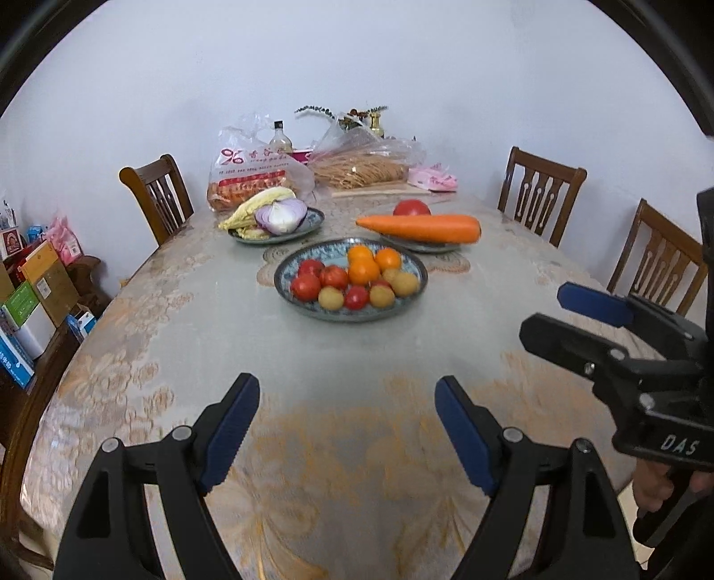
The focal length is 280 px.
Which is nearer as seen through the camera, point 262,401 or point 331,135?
point 262,401

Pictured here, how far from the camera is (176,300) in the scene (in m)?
0.309

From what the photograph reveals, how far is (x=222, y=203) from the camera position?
0.592 metres

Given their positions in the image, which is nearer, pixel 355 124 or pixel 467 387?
pixel 467 387

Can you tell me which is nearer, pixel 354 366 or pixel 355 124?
pixel 354 366

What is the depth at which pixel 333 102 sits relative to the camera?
973 millimetres

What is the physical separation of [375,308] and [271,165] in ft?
1.721

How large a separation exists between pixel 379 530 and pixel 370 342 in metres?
0.162

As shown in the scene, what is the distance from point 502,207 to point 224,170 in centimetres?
115.9

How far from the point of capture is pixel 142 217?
1127 mm

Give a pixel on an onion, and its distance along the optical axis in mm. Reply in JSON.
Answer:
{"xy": [281, 214], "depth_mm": 413}

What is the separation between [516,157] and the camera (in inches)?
36.77

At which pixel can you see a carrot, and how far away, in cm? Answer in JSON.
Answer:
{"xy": [424, 228], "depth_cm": 36.6}

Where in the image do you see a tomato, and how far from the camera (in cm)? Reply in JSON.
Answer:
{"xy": [412, 208], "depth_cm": 41.2}

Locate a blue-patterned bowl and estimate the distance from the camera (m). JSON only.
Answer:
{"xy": [357, 317], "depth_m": 0.251}

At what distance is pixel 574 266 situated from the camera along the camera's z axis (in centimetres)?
37.5

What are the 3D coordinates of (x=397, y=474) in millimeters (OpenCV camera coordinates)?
(33, 109, 149)

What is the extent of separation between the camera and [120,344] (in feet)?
0.791

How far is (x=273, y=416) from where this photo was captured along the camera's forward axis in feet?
0.612

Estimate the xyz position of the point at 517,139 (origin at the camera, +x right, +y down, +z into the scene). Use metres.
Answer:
(1.000, -0.965, 1.139)

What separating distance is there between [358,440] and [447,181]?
75.8 cm
